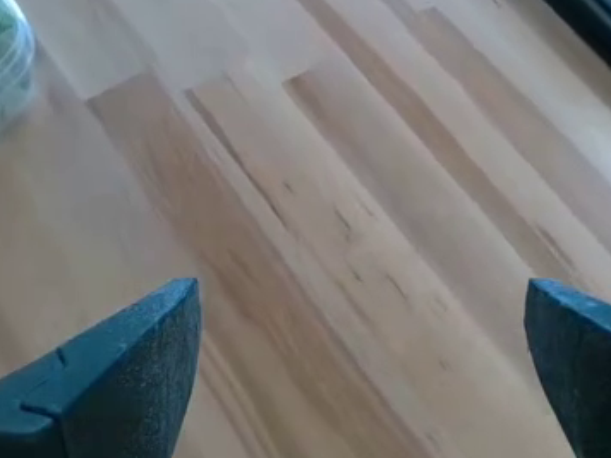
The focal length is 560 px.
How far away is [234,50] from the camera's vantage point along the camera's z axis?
0.987 ft

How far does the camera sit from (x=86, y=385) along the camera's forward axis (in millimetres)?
67

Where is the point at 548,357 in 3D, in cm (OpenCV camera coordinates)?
(4.3, 2.3, 9.8)

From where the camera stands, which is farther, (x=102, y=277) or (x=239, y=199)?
(x=239, y=199)

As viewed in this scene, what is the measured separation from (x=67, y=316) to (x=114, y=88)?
0.381 feet

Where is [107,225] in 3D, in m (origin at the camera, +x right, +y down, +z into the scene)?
(-0.091, -0.002, 0.259)

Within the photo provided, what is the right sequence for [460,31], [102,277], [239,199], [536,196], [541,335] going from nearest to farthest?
[541,335] → [102,277] → [239,199] → [536,196] → [460,31]

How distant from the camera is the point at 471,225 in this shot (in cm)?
28.7

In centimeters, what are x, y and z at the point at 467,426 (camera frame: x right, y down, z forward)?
(7.3, 8.9, 25.3)

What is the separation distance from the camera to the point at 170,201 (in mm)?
267

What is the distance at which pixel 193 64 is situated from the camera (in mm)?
294

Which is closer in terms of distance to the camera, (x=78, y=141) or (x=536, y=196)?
(x=78, y=141)

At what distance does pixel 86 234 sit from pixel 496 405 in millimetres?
204

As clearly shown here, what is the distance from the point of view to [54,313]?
243 millimetres

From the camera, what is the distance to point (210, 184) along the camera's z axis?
273 mm

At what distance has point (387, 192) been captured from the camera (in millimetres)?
286

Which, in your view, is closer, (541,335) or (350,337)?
(541,335)

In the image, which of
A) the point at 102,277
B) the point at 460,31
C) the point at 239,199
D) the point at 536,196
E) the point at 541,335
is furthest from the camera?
the point at 460,31

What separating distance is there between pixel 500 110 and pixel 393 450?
193 millimetres

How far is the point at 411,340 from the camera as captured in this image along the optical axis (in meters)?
0.26

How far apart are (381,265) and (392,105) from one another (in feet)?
0.30

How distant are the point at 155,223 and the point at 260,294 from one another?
0.194 feet

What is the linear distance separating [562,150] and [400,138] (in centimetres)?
9.6
